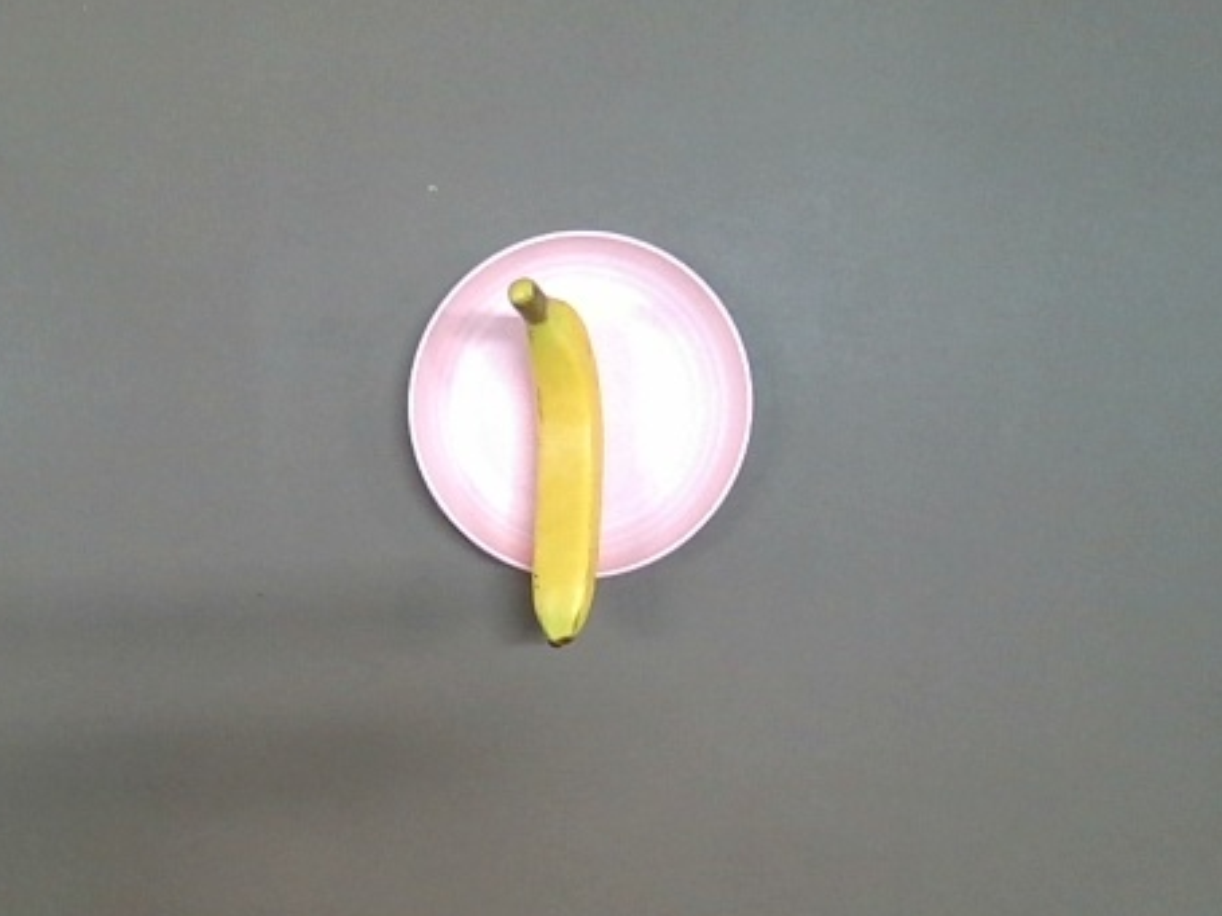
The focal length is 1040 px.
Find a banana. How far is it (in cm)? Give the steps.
Pixel: (562, 353)
Opposite edges: (551, 299), (577, 631)
Apparent span = sqrt((577 - 551)**2 + (631 - 299)**2) = 333 px
True span ~ 17.8 cm
Depth = focal length * true span / apparent span = 1040 * 17.8 / 333 = 55.6 cm
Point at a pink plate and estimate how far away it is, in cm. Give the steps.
Pixel: (670, 347)
Opposite edges: (409, 402), (750, 402)
Apparent span = 750 - 409 = 341 px
True span ~ 19.6 cm
Depth = focal length * true span / apparent span = 1040 * 19.6 / 341 = 59.8 cm
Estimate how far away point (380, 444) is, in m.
0.620
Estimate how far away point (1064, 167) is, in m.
0.593
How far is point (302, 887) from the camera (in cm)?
66.0
